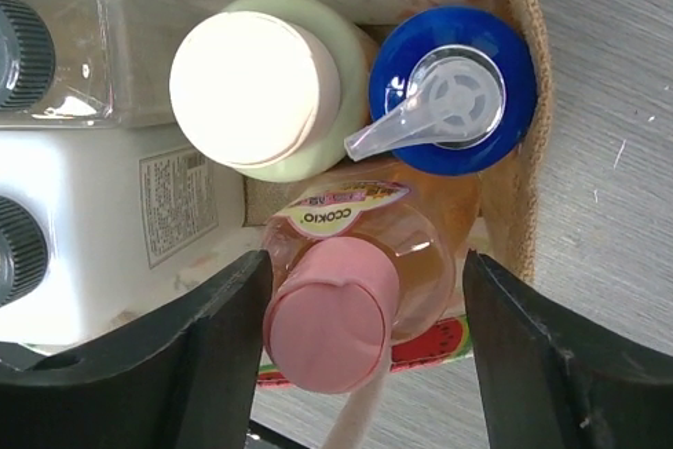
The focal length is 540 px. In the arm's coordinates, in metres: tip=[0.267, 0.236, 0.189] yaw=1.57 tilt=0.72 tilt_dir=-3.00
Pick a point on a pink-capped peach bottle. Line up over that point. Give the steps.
Pink-capped peach bottle: at (330, 314)
Spot straight below the gripper: (366, 263)
Error right in the image: about -0.005 m
Error up in the image: about -0.005 m
Image right, in the arm's axes = (cos(yaw), sin(yaw)) = (cos(1.57), sin(1.57)) = (0.001, 1.000)
Image up, in the arm's axes = (-sin(yaw), cos(yaw)) = (-1.000, 0.001)
Move = error right * image right + error up * image up = -0.005 * (0.001, 1.000) + (-0.005) * (-1.000, 0.001) = (0.005, -0.005) m
Goal = tip + move = (0.267, 0.236) + (0.005, -0.005) = (0.272, 0.231) m
Distance to move = sqrt(0.005^2 + (-0.005)^2) = 0.007 m
Lined up before moving (within 0.02 m)? 0.007 < 0.02, so yes
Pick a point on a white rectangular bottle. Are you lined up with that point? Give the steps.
White rectangular bottle: at (65, 207)
Spot straight below the gripper: (366, 263)
Error right in the image: about -0.103 m
Error up in the image: about 0.011 m
Image right, in the arm's axes = (cos(yaw), sin(yaw)) = (cos(1.57), sin(1.57)) = (0.001, 1.000)
Image up, in the arm's axes = (-sin(yaw), cos(yaw)) = (-1.000, 0.001)
Move = error right * image right + error up * image up = -0.103 * (0.001, 1.000) + 0.011 * (-1.000, 0.001) = (-0.011, -0.103) m
Goal = tip + move = (0.267, 0.236) + (-0.011, -0.103) = (0.256, 0.133) m
Distance to move = sqrt((-0.011)^2 + (-0.103)^2) = 0.104 m
Lined up (within 0.02 m)? 0.104 >= 0.02, so no
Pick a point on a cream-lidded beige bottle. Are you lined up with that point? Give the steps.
Cream-lidded beige bottle: at (255, 87)
Spot straight below the gripper: (366, 263)
Error right in the image: about -0.036 m
Error up in the image: about 0.049 m
Image right, in the arm's axes = (cos(yaw), sin(yaw)) = (cos(1.57), sin(1.57)) = (0.001, 1.000)
Image up, in the arm's axes = (-sin(yaw), cos(yaw)) = (-1.000, 0.001)
Move = error right * image right + error up * image up = -0.036 * (0.001, 1.000) + 0.049 * (-1.000, 0.001) = (-0.049, -0.036) m
Goal = tip + move = (0.267, 0.236) + (-0.049, -0.036) = (0.218, 0.200) m
Distance to move = sqrt((-0.049)^2 + (-0.036)^2) = 0.061 m
Lined up (within 0.02 m)? 0.061 >= 0.02, so no
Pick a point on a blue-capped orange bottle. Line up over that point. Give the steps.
Blue-capped orange bottle: at (450, 90)
Spot straight below the gripper: (366, 263)
Error right in the image: about 0.022 m
Error up in the image: about 0.047 m
Image right, in the arm's axes = (cos(yaw), sin(yaw)) = (cos(1.57), sin(1.57)) = (0.001, 1.000)
Image up, in the arm's axes = (-sin(yaw), cos(yaw)) = (-1.000, 0.001)
Move = error right * image right + error up * image up = 0.022 * (0.001, 1.000) + 0.047 * (-1.000, 0.001) = (-0.047, 0.022) m
Goal = tip + move = (0.267, 0.236) + (-0.047, 0.022) = (0.220, 0.258) m
Distance to move = sqrt((-0.047)^2 + 0.022^2) = 0.052 m
Lined up before moving (within 0.02 m)? 0.052 >= 0.02, so no
